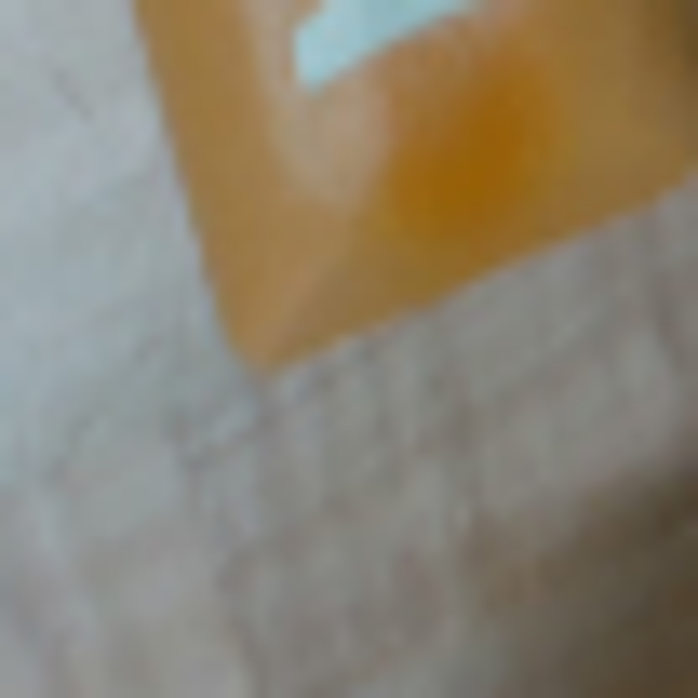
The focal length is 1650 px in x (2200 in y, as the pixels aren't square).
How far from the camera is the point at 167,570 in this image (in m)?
0.181

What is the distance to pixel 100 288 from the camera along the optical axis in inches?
6.56

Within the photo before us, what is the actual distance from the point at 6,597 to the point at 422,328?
5.0 cm

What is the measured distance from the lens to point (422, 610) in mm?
187

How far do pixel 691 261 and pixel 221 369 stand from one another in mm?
50

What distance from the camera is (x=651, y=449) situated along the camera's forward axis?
0.182 meters

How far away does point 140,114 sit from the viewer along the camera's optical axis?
0.527 feet

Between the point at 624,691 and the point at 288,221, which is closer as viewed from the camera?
the point at 288,221

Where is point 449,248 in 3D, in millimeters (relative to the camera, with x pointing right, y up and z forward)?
(9, 7, 143)

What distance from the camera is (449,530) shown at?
183 mm

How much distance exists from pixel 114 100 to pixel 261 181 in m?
0.025

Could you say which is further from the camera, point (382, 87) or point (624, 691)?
point (624, 691)

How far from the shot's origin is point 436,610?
0.187 metres

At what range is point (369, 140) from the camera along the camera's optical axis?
137 mm

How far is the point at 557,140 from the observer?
139mm

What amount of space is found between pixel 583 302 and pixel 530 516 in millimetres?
21

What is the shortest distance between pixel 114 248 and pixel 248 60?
33mm

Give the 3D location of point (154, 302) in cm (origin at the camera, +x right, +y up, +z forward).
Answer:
(-1.9, 0.3, 16.8)

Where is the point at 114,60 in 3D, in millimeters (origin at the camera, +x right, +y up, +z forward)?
(-22, 20, 158)

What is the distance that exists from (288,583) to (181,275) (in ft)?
0.103
